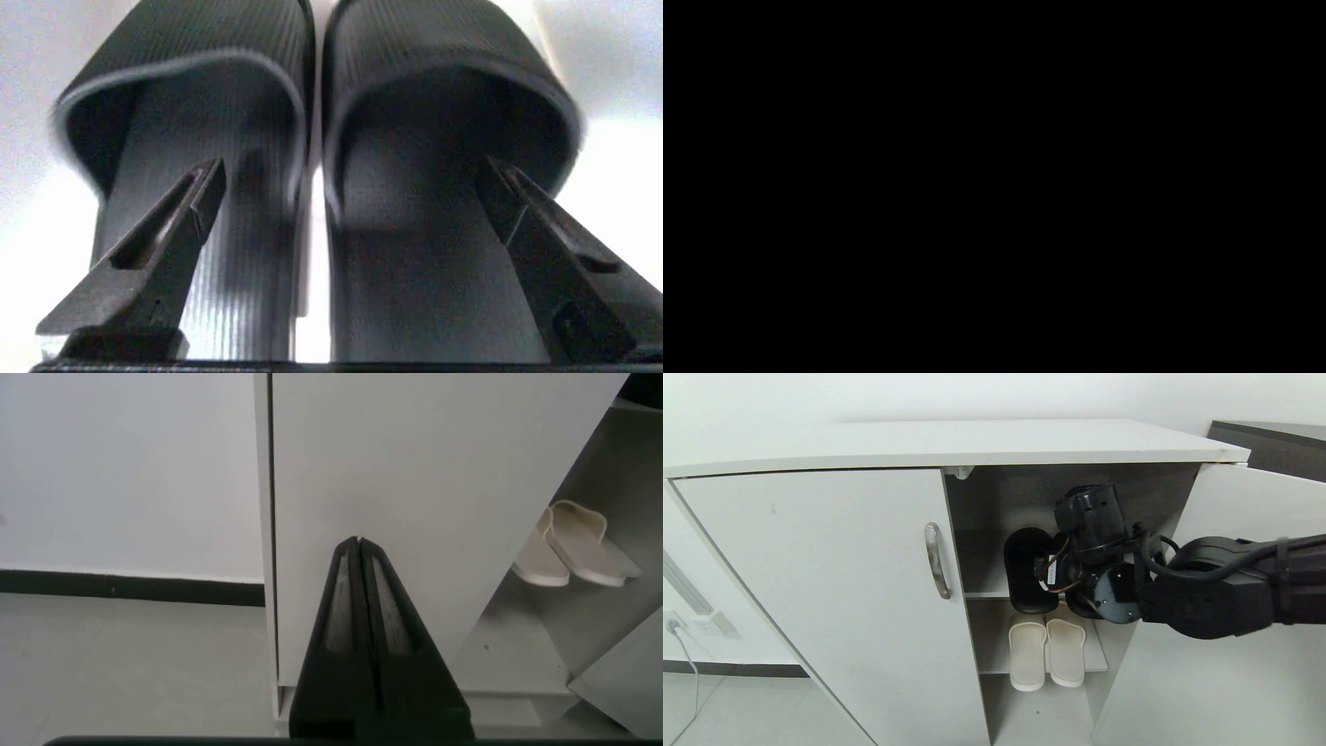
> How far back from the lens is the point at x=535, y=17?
225mm
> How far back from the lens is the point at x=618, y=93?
192mm
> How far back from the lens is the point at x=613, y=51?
193mm
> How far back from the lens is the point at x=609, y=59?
194mm
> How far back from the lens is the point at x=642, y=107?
186mm
